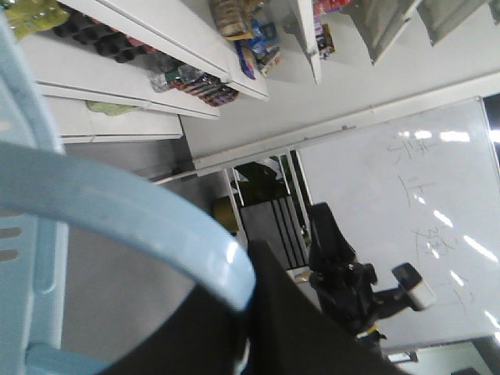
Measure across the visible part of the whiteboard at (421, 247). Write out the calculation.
Actual size: about 114.8 cm
Endpoints: (388, 121), (446, 341)
Apparent size = sqrt((446 - 388)^2 + (341 - 121)^2) = 228 px
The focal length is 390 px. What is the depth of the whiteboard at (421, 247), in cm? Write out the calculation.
Depth = focal length * actual size / apparent size = 390 * 114.8 / 228 = 196.4 cm
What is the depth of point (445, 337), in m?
1.96
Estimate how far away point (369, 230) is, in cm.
197.6
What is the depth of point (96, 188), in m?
0.07
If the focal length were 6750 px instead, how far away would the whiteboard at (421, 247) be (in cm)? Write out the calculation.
Depth = focal length * actual size / apparent size = 6750 * 114.8 / 228 = 3398.7 cm
